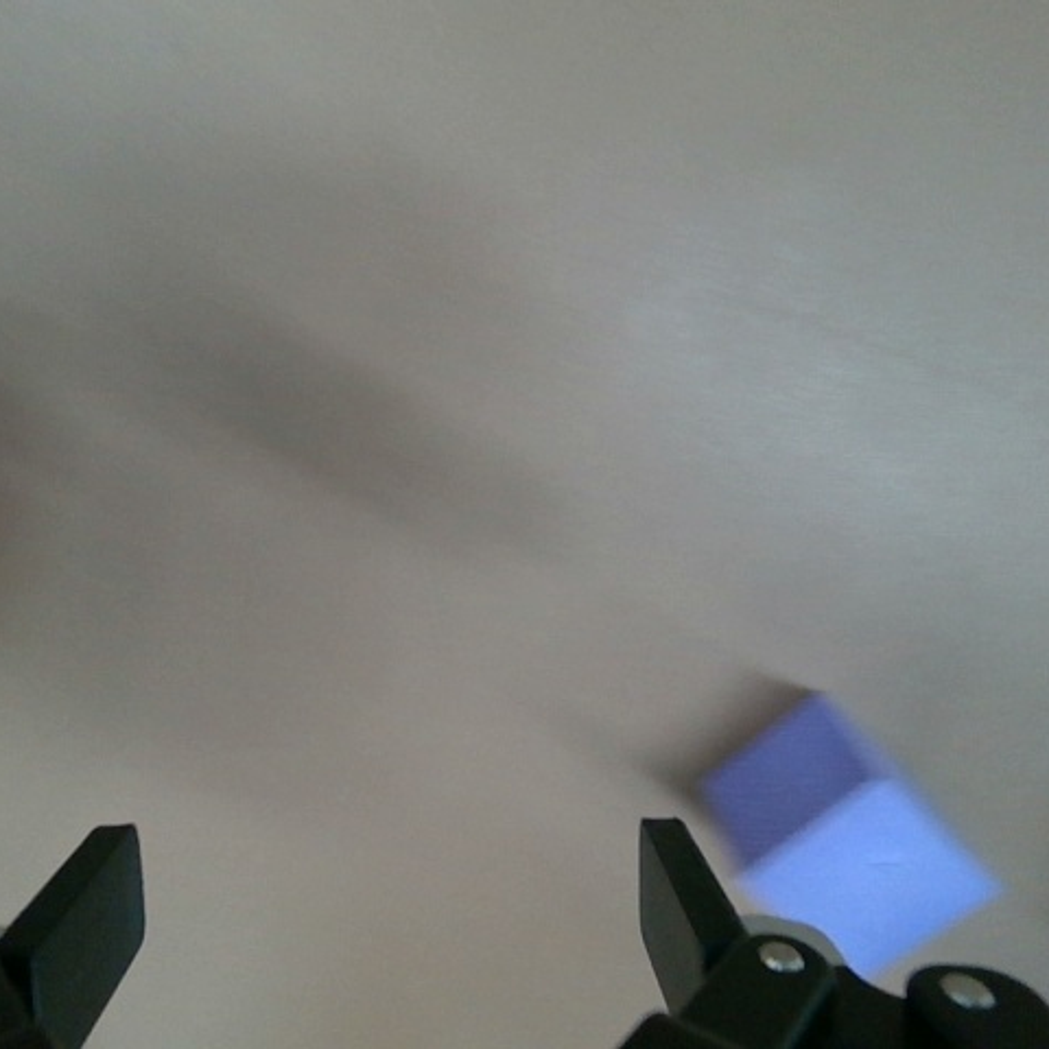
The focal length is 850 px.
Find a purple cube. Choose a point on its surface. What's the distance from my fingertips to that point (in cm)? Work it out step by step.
Where the fingertips would meet: at (391, 835), depth ≈ 16.4 cm
Purple cube: at (842, 851), depth ≈ 27.8 cm
Forward = object depth - fingertip depth = 27.8 - 16.4 = 11.4 cm
Right of the fingertips ≈ 14.2 cm
Down from the fingertips ≈ 4.8 cm
Distance = √(forward² + right² + down²) = √(11.4² + 14.2² + 4.8²) = 18.8 cm
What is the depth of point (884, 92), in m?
0.265
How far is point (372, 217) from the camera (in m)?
0.289
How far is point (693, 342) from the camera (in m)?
0.291
